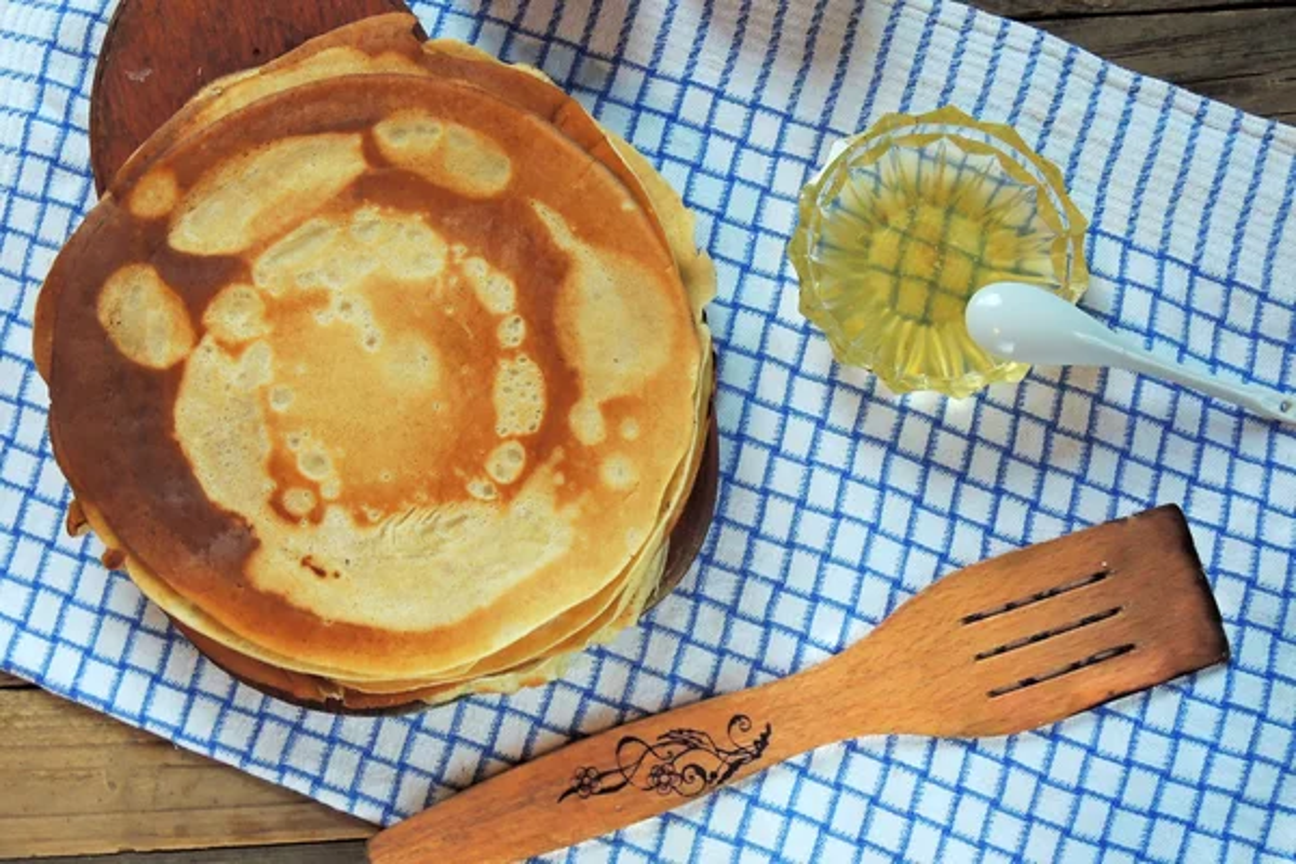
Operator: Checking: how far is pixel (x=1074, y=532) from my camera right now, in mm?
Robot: 807
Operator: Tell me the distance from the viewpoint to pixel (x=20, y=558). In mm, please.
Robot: 817
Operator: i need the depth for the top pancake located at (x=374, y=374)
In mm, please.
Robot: 732
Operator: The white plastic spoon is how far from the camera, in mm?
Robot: 747
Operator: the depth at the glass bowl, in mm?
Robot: 807
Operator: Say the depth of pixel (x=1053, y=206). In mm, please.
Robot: 801
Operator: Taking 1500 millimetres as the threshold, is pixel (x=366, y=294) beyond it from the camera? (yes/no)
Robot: no
